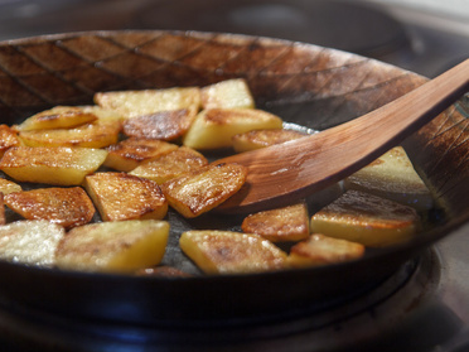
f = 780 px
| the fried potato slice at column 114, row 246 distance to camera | 31.2 cm. |
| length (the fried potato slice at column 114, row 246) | 4.6 cm. |
